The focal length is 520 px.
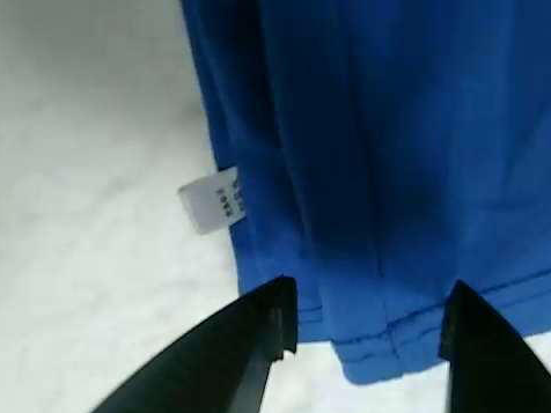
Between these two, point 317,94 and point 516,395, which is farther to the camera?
point 317,94

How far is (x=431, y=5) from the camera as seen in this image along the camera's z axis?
12.3 cm

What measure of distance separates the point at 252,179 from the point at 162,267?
0.141ft

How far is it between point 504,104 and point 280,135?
0.059m

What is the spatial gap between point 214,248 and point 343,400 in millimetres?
74

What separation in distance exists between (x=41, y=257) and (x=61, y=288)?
12mm

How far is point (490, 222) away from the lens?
0.476 feet

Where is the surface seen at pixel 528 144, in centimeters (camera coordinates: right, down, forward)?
(6.9, -1.7, 13.7)

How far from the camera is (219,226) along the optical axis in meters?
0.148

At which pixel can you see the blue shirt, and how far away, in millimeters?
(428,117), 134 millimeters

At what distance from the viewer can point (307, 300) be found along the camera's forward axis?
0.161 meters

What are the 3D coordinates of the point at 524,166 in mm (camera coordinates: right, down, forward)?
(69, -11, 139)

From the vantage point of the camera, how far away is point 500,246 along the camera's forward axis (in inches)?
5.88

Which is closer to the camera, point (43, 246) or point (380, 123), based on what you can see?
point (380, 123)

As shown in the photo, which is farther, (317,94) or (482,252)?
(482,252)

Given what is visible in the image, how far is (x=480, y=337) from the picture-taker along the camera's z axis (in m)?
0.107

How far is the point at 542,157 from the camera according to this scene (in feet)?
0.454

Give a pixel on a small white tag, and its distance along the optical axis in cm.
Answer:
[208,201], 14.6 cm

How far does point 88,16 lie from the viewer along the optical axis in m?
0.136
